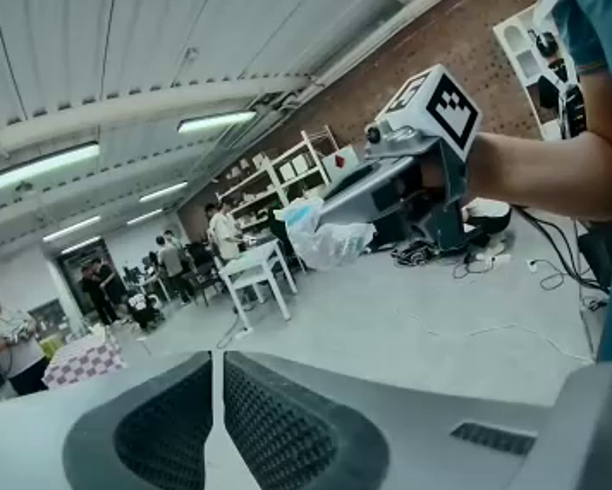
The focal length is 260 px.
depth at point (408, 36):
12.0 feet
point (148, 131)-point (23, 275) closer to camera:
point (148, 131)
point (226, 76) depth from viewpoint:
11.0 feet
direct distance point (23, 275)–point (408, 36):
32.9 feet
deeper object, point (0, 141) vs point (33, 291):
point (33, 291)
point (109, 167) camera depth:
12.7 feet
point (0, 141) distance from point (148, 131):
8.1 feet
